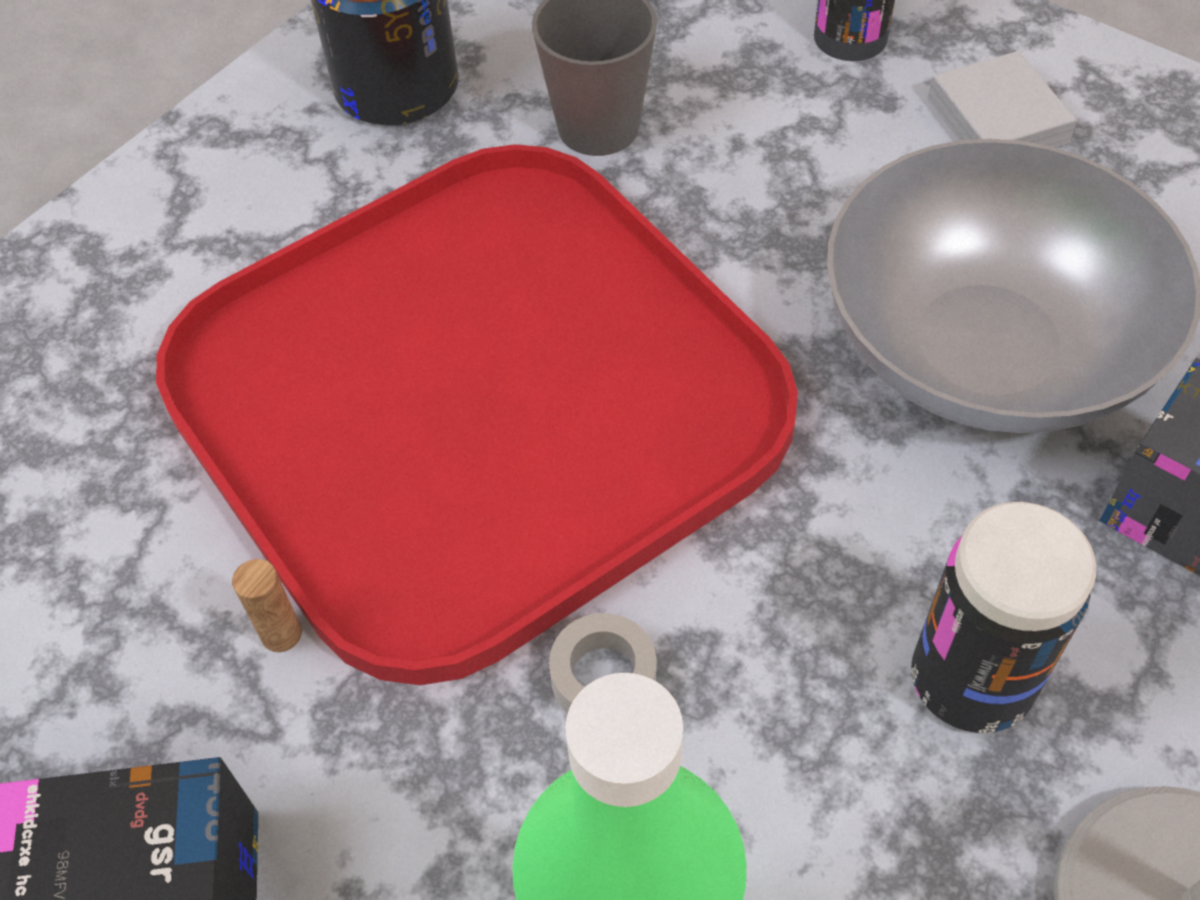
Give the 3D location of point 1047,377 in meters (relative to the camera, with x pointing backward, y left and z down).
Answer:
(-0.777, -0.252, -0.041)

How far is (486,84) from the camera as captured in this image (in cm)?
93.2

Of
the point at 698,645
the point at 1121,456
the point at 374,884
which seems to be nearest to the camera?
the point at 374,884

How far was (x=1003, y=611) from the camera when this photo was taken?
1.864 ft

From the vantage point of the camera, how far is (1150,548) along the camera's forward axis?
0.718 meters

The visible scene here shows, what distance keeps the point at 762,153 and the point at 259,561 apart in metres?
0.427

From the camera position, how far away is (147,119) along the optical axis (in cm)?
183.6

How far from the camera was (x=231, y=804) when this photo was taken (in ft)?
1.984

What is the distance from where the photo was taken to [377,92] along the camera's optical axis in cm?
88.1

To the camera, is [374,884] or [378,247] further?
[378,247]

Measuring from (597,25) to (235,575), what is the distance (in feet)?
1.412

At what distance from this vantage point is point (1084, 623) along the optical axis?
69.7 centimetres

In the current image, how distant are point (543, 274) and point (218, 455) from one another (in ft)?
0.716

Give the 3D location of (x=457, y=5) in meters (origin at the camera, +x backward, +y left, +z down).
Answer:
(-0.979, 0.101, -0.315)

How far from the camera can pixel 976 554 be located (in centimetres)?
58.1

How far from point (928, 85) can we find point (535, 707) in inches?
19.91

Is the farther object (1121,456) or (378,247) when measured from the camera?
(378,247)
